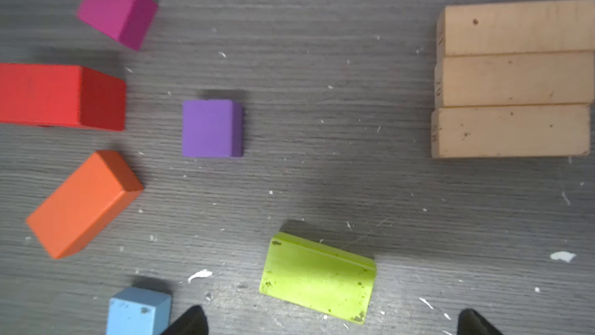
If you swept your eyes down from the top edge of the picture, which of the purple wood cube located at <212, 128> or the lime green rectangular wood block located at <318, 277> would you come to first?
The purple wood cube.
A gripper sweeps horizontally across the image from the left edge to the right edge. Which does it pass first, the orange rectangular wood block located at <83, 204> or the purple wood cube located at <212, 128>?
The orange rectangular wood block.
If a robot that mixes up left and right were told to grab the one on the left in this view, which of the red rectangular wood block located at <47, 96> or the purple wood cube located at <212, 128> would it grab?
The purple wood cube.
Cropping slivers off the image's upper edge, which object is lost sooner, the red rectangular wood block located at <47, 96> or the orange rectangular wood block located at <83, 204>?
The red rectangular wood block.
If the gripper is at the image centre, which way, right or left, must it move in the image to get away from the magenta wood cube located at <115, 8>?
Right.
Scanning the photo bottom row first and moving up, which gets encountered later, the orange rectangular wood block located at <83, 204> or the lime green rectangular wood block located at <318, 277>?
The orange rectangular wood block.
